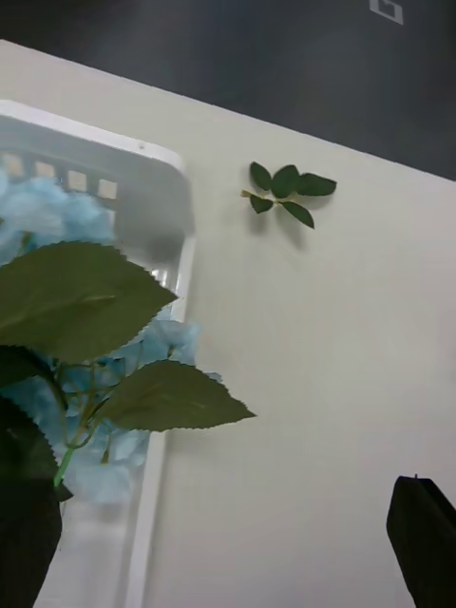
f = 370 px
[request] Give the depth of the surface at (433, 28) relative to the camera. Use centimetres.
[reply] 209.8
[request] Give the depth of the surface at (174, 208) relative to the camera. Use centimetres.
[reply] 33.5
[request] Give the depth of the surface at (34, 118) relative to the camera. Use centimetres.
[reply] 26.3
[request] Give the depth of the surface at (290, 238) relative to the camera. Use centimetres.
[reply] 45.1
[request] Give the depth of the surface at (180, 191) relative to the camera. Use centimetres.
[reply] 31.5
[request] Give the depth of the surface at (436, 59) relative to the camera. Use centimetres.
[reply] 202.0
